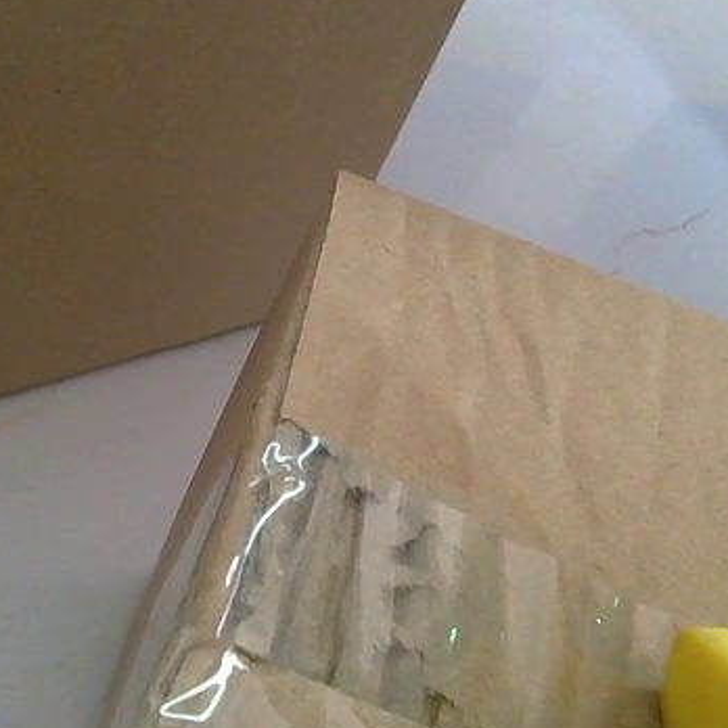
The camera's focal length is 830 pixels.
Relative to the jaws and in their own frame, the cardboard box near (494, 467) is 2.4 cm to the right, 1.9 cm up and 1.5 cm forward.
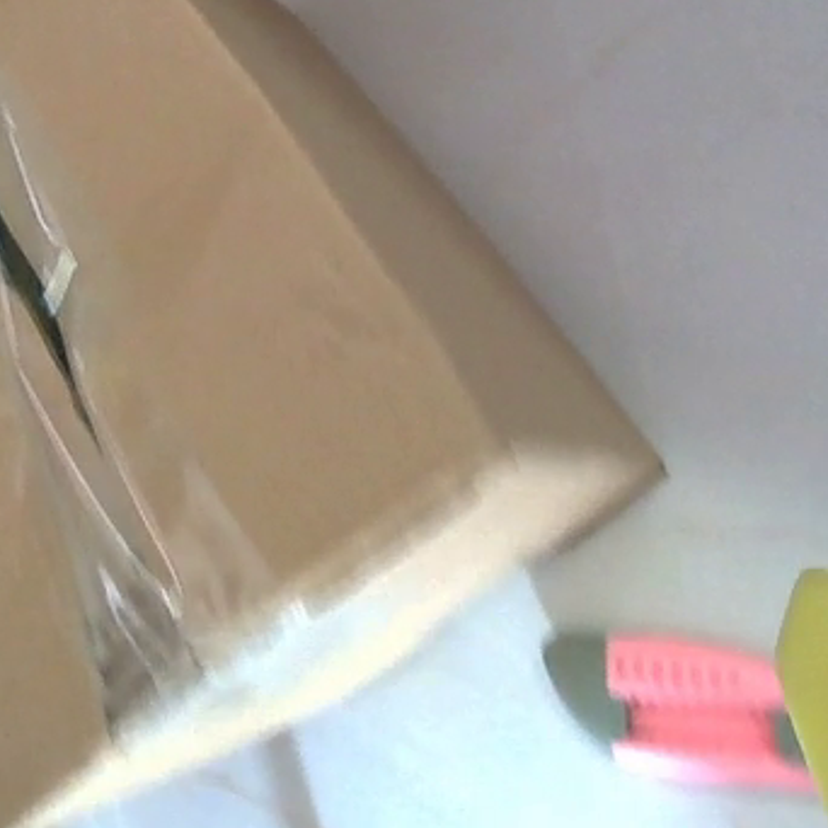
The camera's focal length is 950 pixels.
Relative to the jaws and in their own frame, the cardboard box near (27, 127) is 6.4 cm to the left, 0.6 cm up and 14.0 cm forward.
